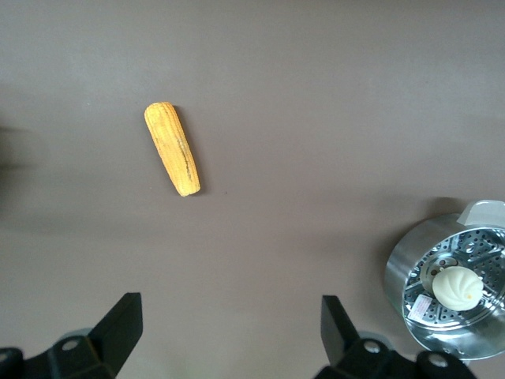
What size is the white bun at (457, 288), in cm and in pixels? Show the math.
Physical size: about 7.6 cm
Endpoints: (457, 266), (457, 311)
Size in the image = 311 - 266 = 45 px
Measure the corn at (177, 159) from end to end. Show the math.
Physical size: about 15.4 cm
Endpoints: (155, 102), (191, 194)
Size in the image = sqrt((191 - 155)^2 + (194 - 102)^2) = 99 px
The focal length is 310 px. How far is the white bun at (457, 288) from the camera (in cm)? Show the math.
Depth = focal length * physical size / size in the image = 310 * 7.6 / 45 = 52.4 cm
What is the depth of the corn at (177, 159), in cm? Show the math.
Depth = focal length * physical size / size in the image = 310 * 15.4 / 99 = 48.2 cm
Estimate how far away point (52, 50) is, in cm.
48.8
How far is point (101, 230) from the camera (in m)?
0.559
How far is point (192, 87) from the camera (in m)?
0.496
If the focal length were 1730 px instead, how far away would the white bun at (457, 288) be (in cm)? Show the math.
Depth = focal length * physical size / size in the image = 1730 * 7.6 / 45 = 292.2 cm
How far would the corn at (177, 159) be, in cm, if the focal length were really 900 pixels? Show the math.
Depth = focal length * physical size / size in the image = 900 * 15.4 / 99 = 140.0 cm
